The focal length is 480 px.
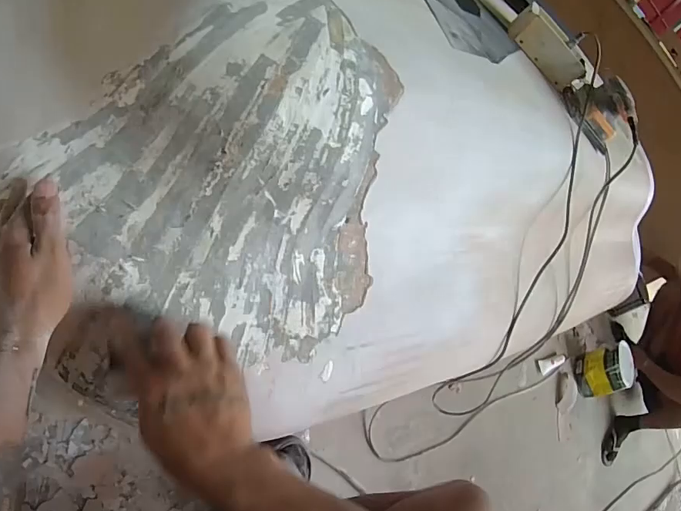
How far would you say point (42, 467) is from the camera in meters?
0.579

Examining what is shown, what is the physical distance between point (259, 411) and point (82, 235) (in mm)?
253

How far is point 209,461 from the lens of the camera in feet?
0.982

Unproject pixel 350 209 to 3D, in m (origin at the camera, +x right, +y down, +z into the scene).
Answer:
(0.012, -0.049, 0.505)

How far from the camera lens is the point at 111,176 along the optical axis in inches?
16.24

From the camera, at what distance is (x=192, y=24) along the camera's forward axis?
1.225 ft

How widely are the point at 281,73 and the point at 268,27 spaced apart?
4.7 centimetres

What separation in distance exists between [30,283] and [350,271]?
1.107 feet

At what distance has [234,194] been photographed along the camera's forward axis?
0.436 m

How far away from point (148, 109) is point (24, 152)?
0.444ft

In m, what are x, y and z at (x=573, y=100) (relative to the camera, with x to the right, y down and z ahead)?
(0.476, -0.303, 0.815)

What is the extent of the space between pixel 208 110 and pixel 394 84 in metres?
0.190

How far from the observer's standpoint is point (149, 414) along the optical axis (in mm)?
312

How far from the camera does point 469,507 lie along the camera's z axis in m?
0.505

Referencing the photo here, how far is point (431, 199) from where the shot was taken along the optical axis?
1.800 ft

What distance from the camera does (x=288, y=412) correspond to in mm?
490

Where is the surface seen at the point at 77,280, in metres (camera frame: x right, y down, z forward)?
(-0.236, 0.019, 0.381)
